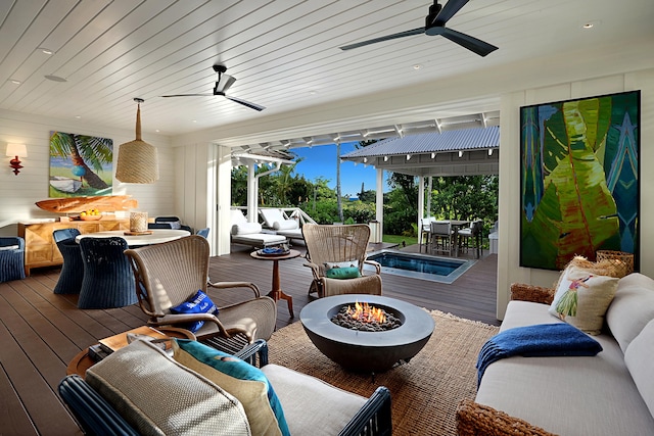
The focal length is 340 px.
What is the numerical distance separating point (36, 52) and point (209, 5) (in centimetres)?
224

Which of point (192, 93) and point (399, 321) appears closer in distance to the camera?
point (399, 321)

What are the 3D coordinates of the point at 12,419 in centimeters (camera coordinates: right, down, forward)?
(-189, 121, 203)

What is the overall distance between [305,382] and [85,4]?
122 inches

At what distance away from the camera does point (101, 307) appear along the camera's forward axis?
408 cm

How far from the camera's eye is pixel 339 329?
2439 mm

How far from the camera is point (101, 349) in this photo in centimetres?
165

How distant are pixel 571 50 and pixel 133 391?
423 cm

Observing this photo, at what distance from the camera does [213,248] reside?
299 inches

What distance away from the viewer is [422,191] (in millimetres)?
10812

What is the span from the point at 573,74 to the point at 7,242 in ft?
25.9

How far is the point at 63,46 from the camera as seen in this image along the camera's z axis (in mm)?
3268

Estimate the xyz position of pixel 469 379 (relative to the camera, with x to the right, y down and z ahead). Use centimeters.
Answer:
(107, 121, 253)

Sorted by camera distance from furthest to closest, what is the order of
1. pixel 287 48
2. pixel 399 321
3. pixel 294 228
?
pixel 294 228
pixel 287 48
pixel 399 321

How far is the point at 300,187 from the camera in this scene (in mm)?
17312

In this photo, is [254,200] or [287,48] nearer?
[287,48]

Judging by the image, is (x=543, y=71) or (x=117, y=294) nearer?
(x=543, y=71)

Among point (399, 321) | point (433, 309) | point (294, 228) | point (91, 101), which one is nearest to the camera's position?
point (399, 321)

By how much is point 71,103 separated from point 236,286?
4691 millimetres

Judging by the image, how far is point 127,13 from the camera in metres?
2.66

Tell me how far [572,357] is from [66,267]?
568 centimetres

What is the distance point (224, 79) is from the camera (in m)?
4.05

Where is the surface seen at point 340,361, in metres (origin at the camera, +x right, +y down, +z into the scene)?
(0.10, 1.01, 2.37)
